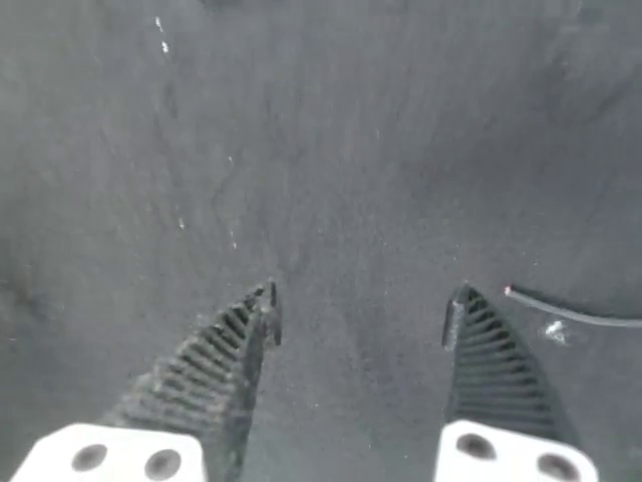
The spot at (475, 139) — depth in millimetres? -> 170
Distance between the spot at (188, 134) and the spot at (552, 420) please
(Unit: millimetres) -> 149
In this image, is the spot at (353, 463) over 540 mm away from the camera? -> no
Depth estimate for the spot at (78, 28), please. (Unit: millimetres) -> 165
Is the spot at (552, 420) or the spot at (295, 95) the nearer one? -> spot at (552, 420)
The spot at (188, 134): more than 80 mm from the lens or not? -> yes
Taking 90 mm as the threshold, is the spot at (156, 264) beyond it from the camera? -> yes
